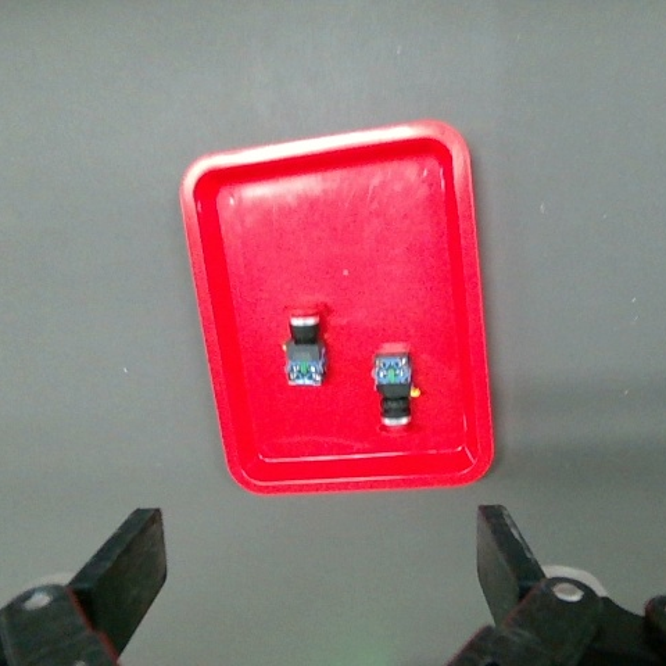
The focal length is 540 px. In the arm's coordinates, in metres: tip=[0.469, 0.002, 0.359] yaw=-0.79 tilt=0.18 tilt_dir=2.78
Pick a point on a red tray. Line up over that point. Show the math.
Red tray: at (326, 194)
Spot straight below the gripper: (406, 343)
Gap right in the picture: about -0.073 m
Gap up in the picture: about 0.140 m
Picture right, in the arm's axes = (cos(yaw), sin(yaw)) = (cos(-0.79), sin(-0.79)) = (0.704, -0.710)
Picture up, in the arm's axes = (-sin(yaw), cos(yaw)) = (0.710, 0.704)
Move = gap right * picture right + gap up * picture up = -0.073 * (0.704, -0.710) + 0.140 * (0.710, 0.704) = (0.048, 0.150) m
Target = tip + move = (0.469, 0.002) + (0.048, 0.150) = (0.517, 0.152) m
Length of the move = sqrt(0.048^2 + 0.150^2) = 0.157 m
Lined up before the move (within 0.02 m)? 0.157 >= 0.02, so no
